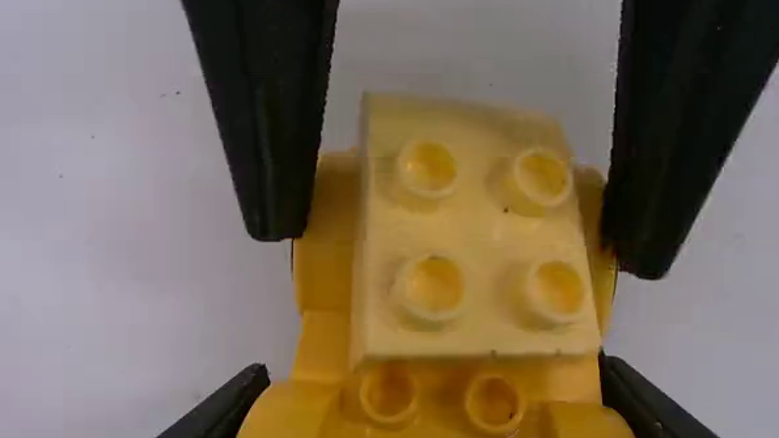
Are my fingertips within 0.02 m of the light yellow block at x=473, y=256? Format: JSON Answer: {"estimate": false}
